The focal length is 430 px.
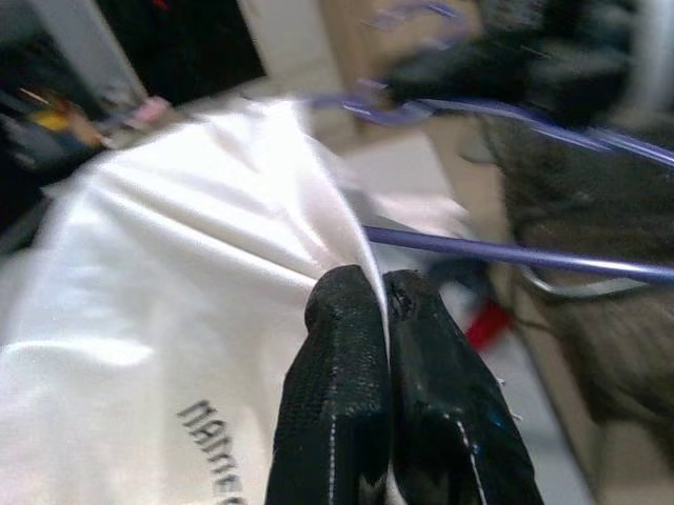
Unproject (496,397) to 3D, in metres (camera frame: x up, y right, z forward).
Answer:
(-0.021, 0.023, 0.062)

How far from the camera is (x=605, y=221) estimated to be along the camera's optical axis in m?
0.813

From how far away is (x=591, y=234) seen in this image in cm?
80.4

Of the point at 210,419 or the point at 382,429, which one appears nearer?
the point at 382,429

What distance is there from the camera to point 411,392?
0.200ft

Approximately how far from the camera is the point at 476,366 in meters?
0.065

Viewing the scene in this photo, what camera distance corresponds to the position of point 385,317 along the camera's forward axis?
76mm

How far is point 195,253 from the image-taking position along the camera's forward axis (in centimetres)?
14.0

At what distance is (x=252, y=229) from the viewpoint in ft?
0.424

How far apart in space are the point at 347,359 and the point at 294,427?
12 millimetres

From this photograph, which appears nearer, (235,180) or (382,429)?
(382,429)

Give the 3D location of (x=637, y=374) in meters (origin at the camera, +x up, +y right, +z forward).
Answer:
(-0.160, 0.395, 0.562)

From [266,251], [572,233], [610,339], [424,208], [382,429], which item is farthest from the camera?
[572,233]

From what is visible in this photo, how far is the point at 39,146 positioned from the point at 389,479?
117.8 cm

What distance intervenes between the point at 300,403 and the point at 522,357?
0.819ft

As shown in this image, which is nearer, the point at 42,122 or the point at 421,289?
the point at 421,289

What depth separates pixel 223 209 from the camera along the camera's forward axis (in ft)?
0.454

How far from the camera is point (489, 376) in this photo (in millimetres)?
65

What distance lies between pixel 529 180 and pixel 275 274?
84.4 centimetres

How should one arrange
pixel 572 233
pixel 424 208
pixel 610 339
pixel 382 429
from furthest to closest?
pixel 572 233 > pixel 610 339 > pixel 424 208 > pixel 382 429

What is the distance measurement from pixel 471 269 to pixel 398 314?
24.8cm

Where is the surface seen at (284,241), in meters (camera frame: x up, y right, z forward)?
(0.003, -0.016, 0.123)

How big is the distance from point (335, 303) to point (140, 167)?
118 mm
